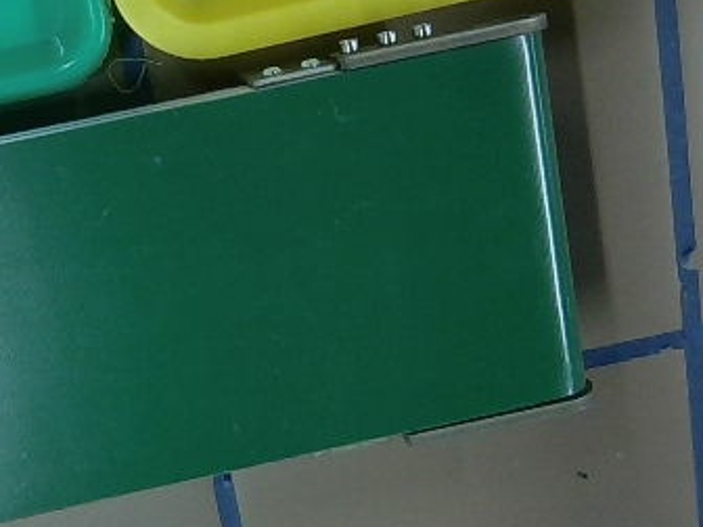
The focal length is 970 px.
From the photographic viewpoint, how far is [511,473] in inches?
19.69

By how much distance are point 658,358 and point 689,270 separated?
4.6cm

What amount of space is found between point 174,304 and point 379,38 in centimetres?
12.7

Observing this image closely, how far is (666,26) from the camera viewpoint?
451 millimetres

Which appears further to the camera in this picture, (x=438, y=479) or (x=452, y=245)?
(x=438, y=479)

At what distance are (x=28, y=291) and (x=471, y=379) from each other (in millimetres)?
178

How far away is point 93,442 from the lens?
1.241ft

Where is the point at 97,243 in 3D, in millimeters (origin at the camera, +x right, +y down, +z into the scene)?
(-95, -7, 358)

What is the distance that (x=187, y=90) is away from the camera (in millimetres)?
419

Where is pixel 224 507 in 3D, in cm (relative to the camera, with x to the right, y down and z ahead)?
(-6.2, 11.8, 47.5)

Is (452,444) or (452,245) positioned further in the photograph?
(452,444)

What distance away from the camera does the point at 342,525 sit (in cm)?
49.1

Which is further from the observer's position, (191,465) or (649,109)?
(649,109)

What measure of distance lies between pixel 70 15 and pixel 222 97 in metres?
0.085

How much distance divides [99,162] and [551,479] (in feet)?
0.937

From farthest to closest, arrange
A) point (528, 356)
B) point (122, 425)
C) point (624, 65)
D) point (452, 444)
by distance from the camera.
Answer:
point (452, 444) > point (624, 65) > point (528, 356) > point (122, 425)

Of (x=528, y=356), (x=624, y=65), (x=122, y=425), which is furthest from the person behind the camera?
(x=624, y=65)

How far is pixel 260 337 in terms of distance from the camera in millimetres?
380

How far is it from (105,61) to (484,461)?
0.871 feet

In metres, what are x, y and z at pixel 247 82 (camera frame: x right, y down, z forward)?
(-0.038, -0.067, 0.358)

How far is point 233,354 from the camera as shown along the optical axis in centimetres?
38.0

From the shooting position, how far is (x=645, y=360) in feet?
1.630

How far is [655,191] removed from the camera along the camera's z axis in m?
0.473
